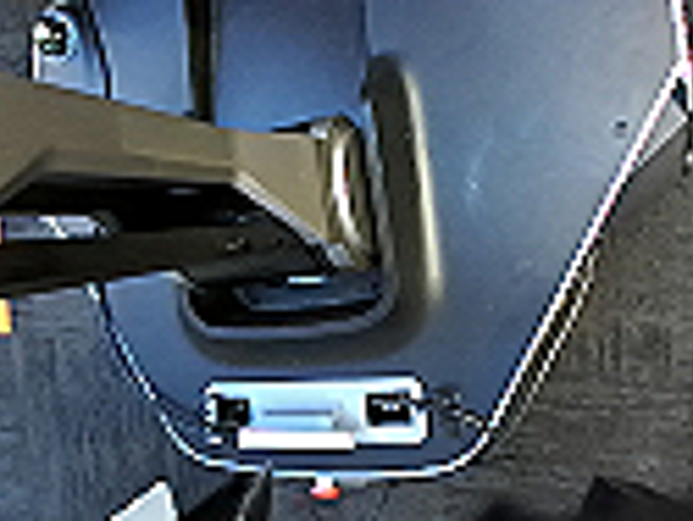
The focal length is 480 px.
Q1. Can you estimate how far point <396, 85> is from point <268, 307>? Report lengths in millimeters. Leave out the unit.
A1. 251

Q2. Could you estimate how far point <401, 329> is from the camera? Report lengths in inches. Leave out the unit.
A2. 16.4

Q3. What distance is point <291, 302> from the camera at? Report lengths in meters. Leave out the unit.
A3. 0.498

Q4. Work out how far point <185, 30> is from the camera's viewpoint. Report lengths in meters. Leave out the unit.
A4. 0.507

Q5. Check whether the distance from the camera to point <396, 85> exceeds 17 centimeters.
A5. Yes.

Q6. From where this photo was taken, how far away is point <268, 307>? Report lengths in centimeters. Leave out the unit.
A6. 50.5

